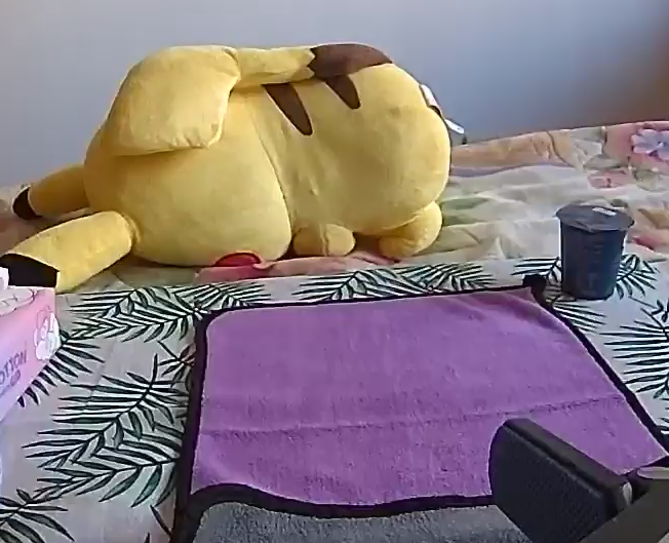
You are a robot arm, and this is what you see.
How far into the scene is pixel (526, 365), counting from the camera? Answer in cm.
51.3 cm.
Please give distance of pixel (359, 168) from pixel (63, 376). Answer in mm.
373 mm.
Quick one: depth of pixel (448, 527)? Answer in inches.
13.7 in.
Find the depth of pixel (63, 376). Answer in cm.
51.0 cm.
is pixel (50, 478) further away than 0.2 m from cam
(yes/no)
Yes.
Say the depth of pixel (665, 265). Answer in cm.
72.7 cm.
